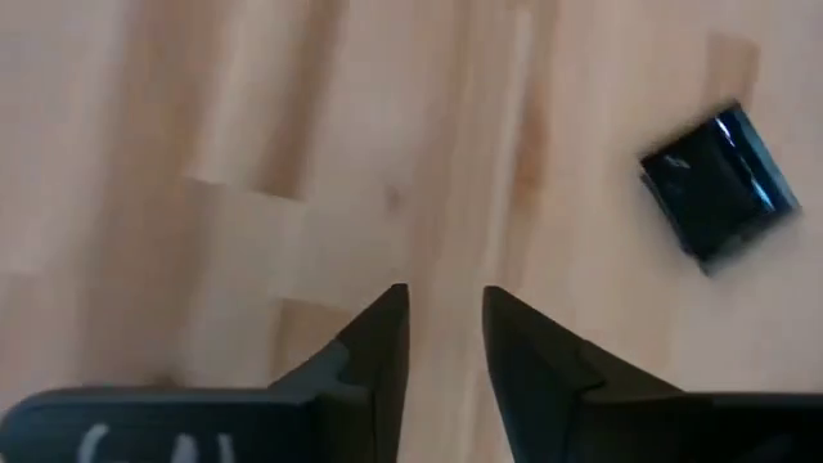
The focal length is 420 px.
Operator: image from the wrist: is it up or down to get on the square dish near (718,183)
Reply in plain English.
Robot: Go up to aim at the square dish.
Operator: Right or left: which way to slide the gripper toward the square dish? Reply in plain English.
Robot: Easy: right.
